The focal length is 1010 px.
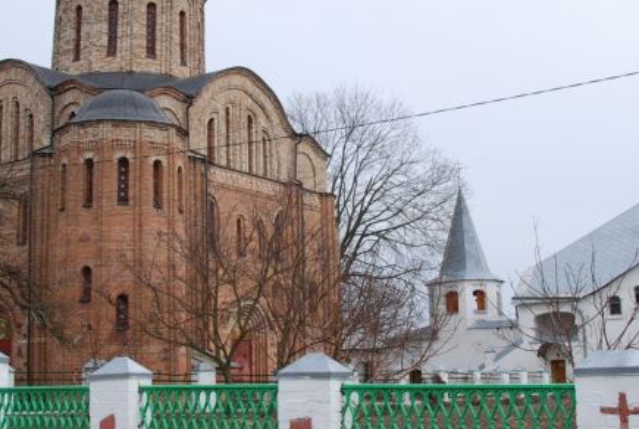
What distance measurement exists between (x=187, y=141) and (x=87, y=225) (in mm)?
3703

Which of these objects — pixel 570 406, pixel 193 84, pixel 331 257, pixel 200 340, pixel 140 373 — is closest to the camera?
pixel 570 406

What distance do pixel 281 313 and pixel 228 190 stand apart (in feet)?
37.3

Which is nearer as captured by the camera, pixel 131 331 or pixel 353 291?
pixel 353 291

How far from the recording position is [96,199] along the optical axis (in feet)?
85.4

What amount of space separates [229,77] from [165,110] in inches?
133

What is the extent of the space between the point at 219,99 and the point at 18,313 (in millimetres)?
8593

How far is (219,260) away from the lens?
1691 centimetres

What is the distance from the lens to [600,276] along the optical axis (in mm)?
32839

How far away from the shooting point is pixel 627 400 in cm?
767

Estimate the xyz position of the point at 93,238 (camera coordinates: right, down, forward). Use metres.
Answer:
(-5.82, 0.62, 25.93)

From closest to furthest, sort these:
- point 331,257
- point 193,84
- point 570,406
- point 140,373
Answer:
1. point 570,406
2. point 140,373
3. point 331,257
4. point 193,84

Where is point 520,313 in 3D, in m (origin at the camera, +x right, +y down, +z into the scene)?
(6.88, 3.38, 35.05)

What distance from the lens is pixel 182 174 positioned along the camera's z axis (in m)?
27.2

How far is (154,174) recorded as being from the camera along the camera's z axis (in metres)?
26.6

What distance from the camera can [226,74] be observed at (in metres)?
30.8

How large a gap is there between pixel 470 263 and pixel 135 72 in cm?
1947

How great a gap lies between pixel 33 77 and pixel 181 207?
20.5 ft

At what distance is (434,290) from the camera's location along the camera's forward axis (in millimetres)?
38779

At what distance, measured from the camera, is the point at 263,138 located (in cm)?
3161

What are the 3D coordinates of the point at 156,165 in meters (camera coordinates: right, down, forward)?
(-4.30, -1.30, 26.58)

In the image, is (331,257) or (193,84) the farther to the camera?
(193,84)

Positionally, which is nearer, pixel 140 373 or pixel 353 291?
pixel 140 373
